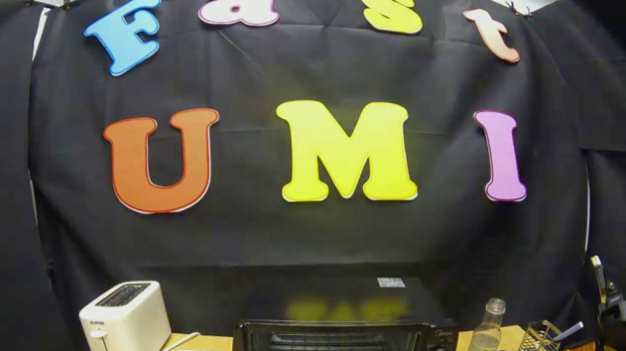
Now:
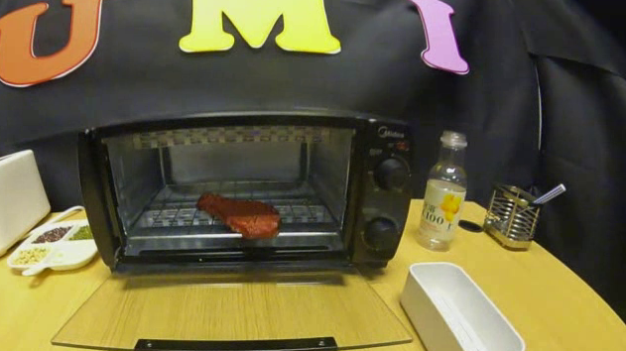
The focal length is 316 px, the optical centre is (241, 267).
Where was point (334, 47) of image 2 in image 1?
[412, 192]
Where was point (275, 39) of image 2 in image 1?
[363, 187]
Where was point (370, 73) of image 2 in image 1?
[441, 217]
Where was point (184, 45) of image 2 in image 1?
[286, 194]
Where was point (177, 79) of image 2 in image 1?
[281, 227]
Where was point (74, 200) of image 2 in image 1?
[193, 327]
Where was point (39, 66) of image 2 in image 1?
[158, 196]
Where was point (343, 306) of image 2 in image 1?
out of view
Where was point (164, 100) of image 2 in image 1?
[271, 247]
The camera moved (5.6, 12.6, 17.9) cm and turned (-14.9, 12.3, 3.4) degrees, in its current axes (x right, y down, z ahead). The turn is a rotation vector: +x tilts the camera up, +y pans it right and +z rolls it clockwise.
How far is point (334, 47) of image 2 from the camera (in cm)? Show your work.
In image 1: (412, 192)
Lens distortion: too large to triangulate
Depth by eye ≈ 48.4 cm
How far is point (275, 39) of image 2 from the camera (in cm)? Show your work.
In image 1: (363, 187)
Lens distortion: too large to triangulate
Depth by eye ≈ 47.6 cm
